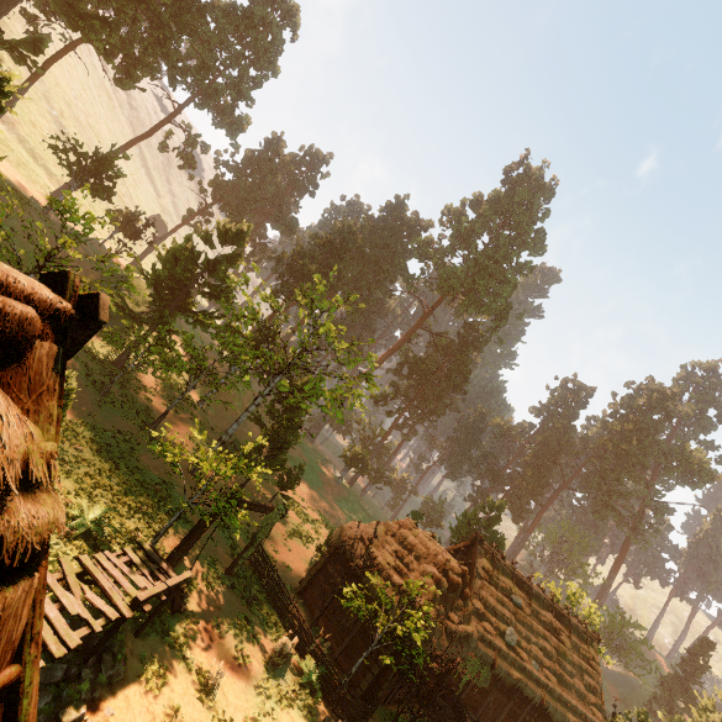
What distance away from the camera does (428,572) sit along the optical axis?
1870 centimetres

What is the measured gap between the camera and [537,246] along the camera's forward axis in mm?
56646

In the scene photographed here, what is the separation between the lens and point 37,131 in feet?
142

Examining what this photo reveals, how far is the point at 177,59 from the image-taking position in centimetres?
3388

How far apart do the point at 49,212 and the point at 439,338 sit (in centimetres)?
4615

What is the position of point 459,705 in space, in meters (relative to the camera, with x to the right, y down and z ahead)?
(5.17, 17.84, 20.49)

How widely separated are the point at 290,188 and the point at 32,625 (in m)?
60.6

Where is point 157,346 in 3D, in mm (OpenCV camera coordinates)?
(-11446, -864, 22684)

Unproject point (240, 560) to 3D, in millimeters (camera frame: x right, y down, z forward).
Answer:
(-5276, 8775, 17632)

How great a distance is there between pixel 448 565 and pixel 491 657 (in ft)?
23.4

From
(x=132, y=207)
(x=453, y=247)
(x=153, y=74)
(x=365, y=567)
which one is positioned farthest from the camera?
(x=132, y=207)

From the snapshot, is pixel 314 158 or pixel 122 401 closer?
pixel 122 401

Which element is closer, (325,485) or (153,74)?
(153,74)

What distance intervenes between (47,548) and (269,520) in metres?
14.4

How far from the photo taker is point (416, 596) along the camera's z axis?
17.6 meters

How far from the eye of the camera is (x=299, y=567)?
23880mm

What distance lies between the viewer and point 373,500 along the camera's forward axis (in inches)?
2603

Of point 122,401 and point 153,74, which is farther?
point 153,74

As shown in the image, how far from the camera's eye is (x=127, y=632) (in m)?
11.1

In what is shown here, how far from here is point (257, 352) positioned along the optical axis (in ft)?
73.0

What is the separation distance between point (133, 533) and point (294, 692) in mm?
8045

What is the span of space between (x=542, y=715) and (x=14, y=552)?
98.4ft

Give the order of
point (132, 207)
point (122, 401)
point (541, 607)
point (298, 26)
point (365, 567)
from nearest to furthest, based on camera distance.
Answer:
point (365, 567)
point (122, 401)
point (541, 607)
point (298, 26)
point (132, 207)
